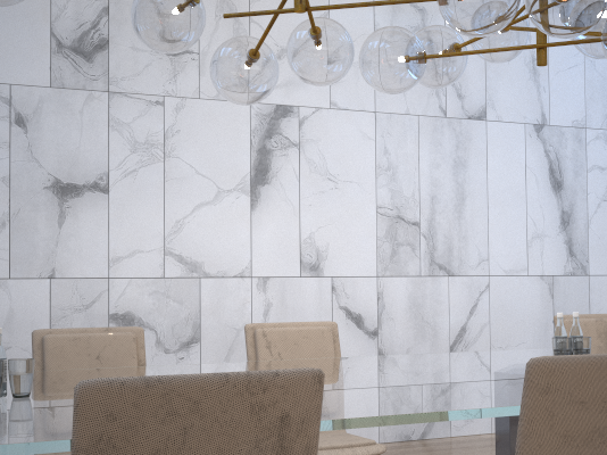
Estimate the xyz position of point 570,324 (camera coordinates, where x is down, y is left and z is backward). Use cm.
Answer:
(55, -151, -563)

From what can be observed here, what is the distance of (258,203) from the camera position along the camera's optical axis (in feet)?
23.8

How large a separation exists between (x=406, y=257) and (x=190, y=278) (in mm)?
1701

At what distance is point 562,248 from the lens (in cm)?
825

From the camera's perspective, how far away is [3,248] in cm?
658

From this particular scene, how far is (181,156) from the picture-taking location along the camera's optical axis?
23.2 feet

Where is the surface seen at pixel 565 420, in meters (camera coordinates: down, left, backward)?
(0.45, -0.61, -2.30)

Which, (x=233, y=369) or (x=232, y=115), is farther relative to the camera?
(x=232, y=115)

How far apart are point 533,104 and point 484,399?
5.78m

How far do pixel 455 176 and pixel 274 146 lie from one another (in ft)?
5.01

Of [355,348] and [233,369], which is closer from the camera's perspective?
[233,369]

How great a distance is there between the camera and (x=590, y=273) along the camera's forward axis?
27.4 ft

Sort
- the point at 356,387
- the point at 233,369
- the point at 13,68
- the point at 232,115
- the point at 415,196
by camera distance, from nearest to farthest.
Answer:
the point at 356,387
the point at 233,369
the point at 13,68
the point at 232,115
the point at 415,196

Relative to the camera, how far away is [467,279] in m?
7.88

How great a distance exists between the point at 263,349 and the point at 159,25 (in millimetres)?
1756

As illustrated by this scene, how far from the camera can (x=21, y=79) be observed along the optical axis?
263 inches

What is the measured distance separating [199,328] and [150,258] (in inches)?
23.1

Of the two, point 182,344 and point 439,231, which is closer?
point 182,344

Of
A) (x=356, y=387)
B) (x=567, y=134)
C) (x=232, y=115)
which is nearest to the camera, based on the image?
(x=356, y=387)

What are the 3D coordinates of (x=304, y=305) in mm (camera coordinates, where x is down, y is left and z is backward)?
(567, -7, -7341)

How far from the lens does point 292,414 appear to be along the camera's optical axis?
6.66 ft

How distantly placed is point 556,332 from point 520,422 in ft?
5.95

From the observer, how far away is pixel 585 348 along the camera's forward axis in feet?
12.9
